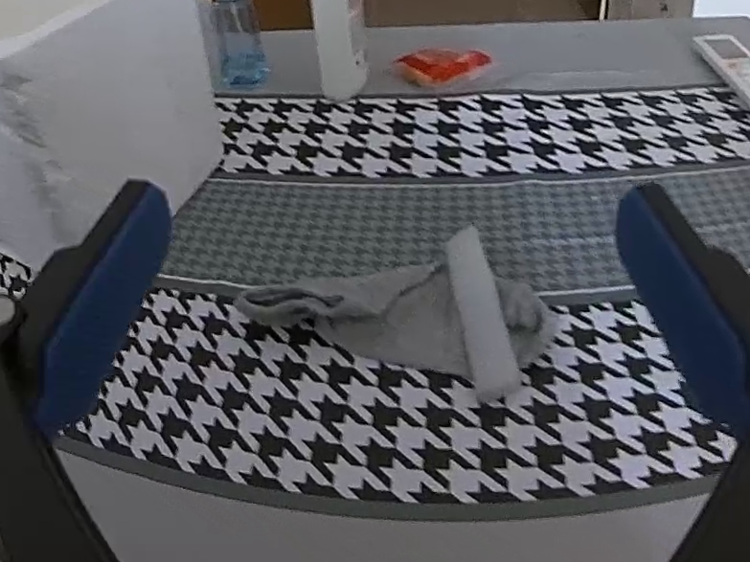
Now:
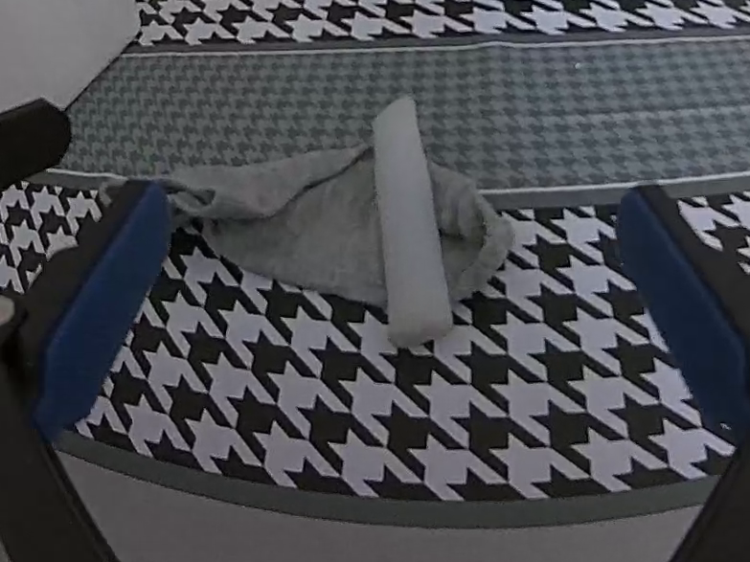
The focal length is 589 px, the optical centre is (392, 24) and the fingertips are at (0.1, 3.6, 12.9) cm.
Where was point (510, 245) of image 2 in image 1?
[554, 331]
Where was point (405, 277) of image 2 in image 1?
[483, 355]
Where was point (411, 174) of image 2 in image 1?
[480, 283]
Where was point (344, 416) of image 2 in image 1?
[446, 451]
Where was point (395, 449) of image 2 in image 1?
[485, 470]
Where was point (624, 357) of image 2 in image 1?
[638, 402]
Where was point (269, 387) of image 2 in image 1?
[388, 436]
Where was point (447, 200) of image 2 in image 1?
[512, 301]
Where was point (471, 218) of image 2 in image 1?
[532, 314]
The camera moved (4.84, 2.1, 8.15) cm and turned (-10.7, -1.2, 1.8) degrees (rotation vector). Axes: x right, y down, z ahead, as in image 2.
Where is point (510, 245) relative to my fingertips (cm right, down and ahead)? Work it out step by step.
Match in image 1: (554, 331)
Lens distortion: too large to triangulate
Depth ≈ 19.1 cm
Right of the camera ≈ 4.1 cm
Down from the camera ≈ 7.7 cm
From the fingertips = (right, down, depth) - fingertips = (4.1, 7.7, 19.1) - (0.1, 3.6, 12.9) = (4.0, 4.1, 6.2) cm
Between the fingers? no
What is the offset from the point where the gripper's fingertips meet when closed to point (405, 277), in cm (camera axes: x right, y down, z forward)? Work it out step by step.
Match in image 1: (483, 355)
Lens distortion: too large to triangulate
Depth ≈ 18.1 cm
Right of the camera ≈ 0.5 cm
Down from the camera ≈ 8.4 cm
From the fingertips = (right, down, depth) - fingertips = (0.5, 8.4, 18.1) - (0.1, 3.6, 12.9) = (0.4, 4.8, 5.2) cm
Between the fingers? no
